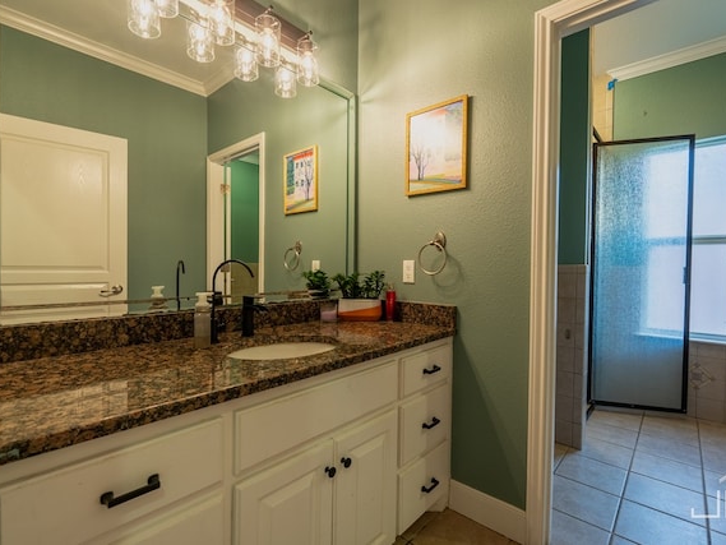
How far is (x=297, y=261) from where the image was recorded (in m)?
1.90

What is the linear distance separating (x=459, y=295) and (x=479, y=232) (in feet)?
0.98

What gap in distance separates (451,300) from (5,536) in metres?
1.49

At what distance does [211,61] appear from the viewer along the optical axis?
1.44 m

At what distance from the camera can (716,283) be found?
266 cm

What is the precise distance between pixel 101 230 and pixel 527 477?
72.1 inches

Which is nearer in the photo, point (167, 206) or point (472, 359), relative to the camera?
point (167, 206)

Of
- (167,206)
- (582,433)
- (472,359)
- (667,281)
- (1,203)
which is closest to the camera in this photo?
(1,203)

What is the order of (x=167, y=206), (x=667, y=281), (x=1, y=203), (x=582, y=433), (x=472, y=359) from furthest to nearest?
1. (x=667, y=281)
2. (x=582, y=433)
3. (x=472, y=359)
4. (x=167, y=206)
5. (x=1, y=203)

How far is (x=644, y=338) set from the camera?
8.77 feet

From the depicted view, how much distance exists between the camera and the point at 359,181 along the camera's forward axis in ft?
6.80

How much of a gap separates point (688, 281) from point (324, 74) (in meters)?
2.94

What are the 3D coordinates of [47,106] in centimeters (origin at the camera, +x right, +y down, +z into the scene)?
(-94, -49, 108)

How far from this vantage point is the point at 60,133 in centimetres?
110

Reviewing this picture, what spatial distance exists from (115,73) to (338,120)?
1.11 metres

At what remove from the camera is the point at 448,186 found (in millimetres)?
1642

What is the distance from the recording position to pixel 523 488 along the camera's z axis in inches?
56.7

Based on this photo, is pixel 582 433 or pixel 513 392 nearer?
pixel 513 392

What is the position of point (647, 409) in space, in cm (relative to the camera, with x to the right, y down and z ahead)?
(221, 106, 267)

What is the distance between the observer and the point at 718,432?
7.81 feet

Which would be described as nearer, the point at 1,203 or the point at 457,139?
the point at 1,203

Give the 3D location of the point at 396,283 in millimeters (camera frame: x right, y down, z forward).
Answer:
(180, 62, 1886)

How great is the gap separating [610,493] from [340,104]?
2529 mm
